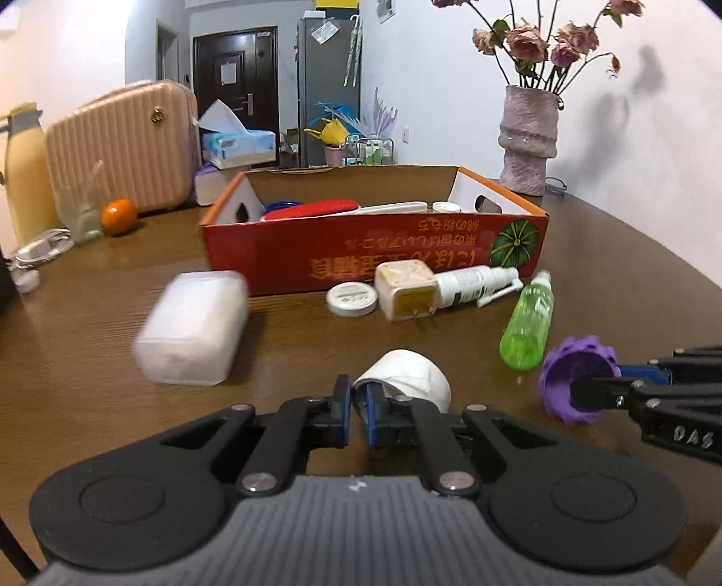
Query: Depth-wise, which is further back, the spot at pixel (122, 273) or the spot at pixel (306, 30)? Use a full sentence.
Result: Of the spot at pixel (122, 273) and the spot at pixel (306, 30), the one sitting further away is the spot at pixel (306, 30).
Query: What's nearer the camera in this picture, the spot at pixel (479, 423) or the spot at pixel (512, 251)? Use a full sentence.
Result: Of the spot at pixel (479, 423) and the spot at pixel (512, 251), the one in front from the camera's view is the spot at pixel (479, 423).
Query: Is a white round tin visible? Write 1 for yes and 0 for no.
Result: 1
Query: Can you see the pink suitcase? Write 1 for yes and 0 for no.
Result: 1
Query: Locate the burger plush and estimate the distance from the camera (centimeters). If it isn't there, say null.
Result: null
Query: Is a green spray bottle in the frame? Write 1 for yes and 0 for no.
Result: 1
